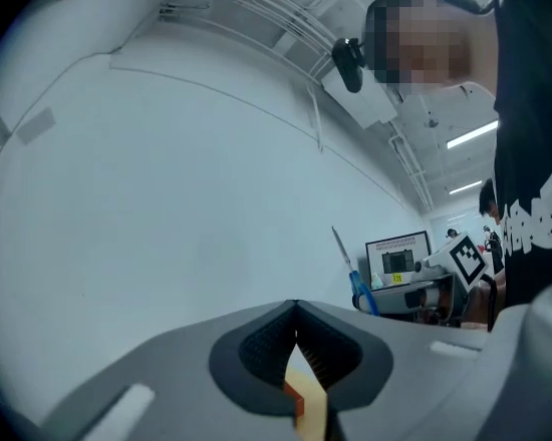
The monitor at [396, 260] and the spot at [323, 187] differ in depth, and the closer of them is the monitor at [396, 260].
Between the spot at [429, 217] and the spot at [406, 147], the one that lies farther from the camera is the spot at [429, 217].
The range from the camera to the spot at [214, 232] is 587 mm.
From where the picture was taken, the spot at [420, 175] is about 2403 mm away.
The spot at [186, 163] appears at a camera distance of 594 mm.
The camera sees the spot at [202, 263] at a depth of 531 mm.
